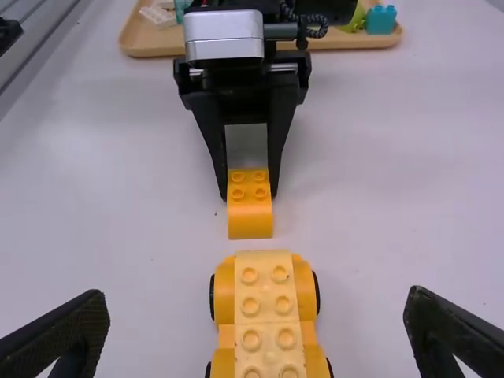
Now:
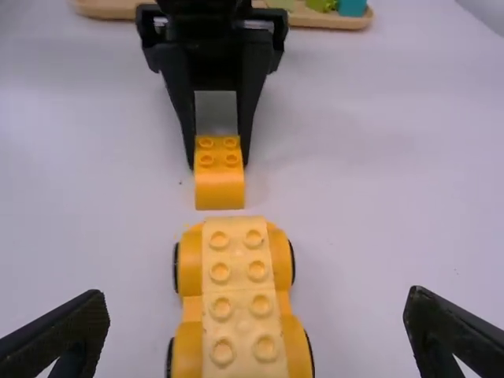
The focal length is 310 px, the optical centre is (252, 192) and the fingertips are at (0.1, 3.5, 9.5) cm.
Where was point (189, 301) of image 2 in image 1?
[223, 328]
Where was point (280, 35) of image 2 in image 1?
[304, 75]
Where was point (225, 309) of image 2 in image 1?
[254, 341]
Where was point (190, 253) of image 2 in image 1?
[224, 286]
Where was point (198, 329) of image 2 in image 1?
[231, 357]
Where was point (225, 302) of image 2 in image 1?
[254, 334]
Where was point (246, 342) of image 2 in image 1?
[272, 372]
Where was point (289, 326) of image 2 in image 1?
[312, 356]
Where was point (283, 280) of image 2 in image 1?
[307, 312]
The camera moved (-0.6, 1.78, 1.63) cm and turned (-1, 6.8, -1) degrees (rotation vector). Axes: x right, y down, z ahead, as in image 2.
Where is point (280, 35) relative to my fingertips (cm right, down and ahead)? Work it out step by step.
Same point in image 1: (304, 75)
Lens distortion: small
With the camera's turn undone = (304, 75) rotated by (1, -6.8, 1) degrees = (269, 71)
Disparity in y = 71 - 35 = 36 px
Pixels from centre = 71 - 192 = -121 px
Depth = (focal length × move down - pixels from centre × move ahead) / disparity = (310 × 1.78 - (-121) × 1.63) / 36 = (551.8 - (-197.23)) / 36 = 749.03 / 36 = 20.8 cm
Right of the camera = (x - centre x) × depth / focal length = (280 - 252) × 20.8 / 310 = 1.9 cm
Down from the camera = (y - centre y) × depth / focal length = (35 - 192) × 20.8 / 310 = -10.5 cm
Offset = (right, down, depth) - fingertips = (1.9, -10.5, 20.8) - (0.1, 3.5, 9.5) = (1.8, -14.0, 11.3) cm
If I closed now, would that point be between the fingertips? no
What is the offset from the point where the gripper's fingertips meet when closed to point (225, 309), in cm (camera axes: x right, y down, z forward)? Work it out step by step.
Same point in image 1: (254, 341)
Lens distortion: small
With the camera's turn undone = (254, 341) rotated by (1, -6.8, 1) degrees = (215, 335)
Disparity in y = 335 - 309 = 26 px
Pixels from centre = 335 - 192 = 143 px
Depth = (focal length × move down - pixels from centre × move ahead) / disparity = (310 × 1.78 - 143 × 1.63) / 26 = (551.8 - 233.09) / 26 = 318.71 / 26 = 12.3 cm
Right of the camera = (x - centre x) × depth / focal length = (225 - 252) × 12.3 / 310 = -1.1 cm
Down from the camera = (y - centre y) × depth / focal length = (309 - 192) × 12.3 / 310 = 4.6 cm
Offset = (right, down, depth) - fingertips = (-1.1, 4.6, 12.3) - (0.1, 3.5, 9.5) = (-1.2, 1.1, 2.8) cm
If I closed now, would that point be between the fingertips? no
